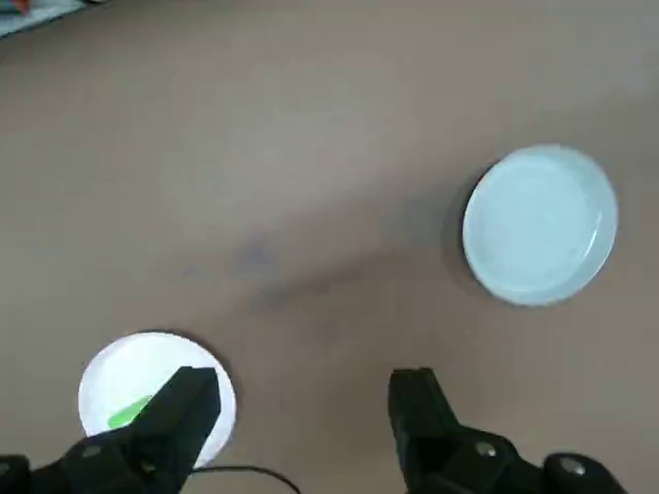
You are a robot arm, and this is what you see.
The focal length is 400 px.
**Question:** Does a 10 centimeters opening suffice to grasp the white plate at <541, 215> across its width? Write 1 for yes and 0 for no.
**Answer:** 0

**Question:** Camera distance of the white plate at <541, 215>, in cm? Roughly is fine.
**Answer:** ~47 centimeters.

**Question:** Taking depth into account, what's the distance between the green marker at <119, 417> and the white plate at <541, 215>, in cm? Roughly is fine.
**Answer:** ~56 centimeters.

